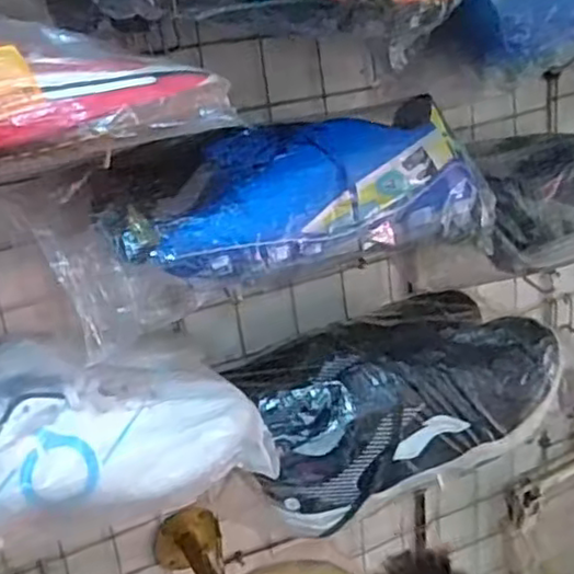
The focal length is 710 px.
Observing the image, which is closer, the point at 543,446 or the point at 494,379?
the point at 494,379

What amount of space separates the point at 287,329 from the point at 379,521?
308mm

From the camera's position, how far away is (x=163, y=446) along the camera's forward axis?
0.48 metres

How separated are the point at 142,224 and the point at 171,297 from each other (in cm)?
6.5

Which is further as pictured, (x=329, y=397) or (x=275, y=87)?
(x=275, y=87)

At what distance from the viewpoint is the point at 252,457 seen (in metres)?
0.50

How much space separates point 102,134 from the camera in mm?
369

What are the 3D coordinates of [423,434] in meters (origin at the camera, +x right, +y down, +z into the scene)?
(0.105, 0.113, 0.563)

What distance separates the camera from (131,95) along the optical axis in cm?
37.9

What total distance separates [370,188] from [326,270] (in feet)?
0.70

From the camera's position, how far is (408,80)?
0.62m

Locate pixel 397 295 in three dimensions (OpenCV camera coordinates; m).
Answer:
(0.114, 0.007, 0.743)

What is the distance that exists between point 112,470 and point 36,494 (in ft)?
0.16

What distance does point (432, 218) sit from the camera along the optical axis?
0.53 m

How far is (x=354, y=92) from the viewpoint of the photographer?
657mm

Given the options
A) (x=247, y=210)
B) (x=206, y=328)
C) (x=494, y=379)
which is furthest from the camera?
(x=206, y=328)

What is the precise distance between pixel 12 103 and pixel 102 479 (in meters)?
0.24

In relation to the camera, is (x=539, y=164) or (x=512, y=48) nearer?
(x=512, y=48)

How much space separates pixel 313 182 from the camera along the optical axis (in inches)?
18.67

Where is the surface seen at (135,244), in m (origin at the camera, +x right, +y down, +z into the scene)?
(-0.092, -0.026, 0.424)

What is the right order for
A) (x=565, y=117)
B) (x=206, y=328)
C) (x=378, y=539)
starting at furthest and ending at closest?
(x=378, y=539) > (x=565, y=117) > (x=206, y=328)

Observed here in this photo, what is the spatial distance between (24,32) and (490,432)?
1.444 feet

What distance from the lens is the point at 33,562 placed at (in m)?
0.68
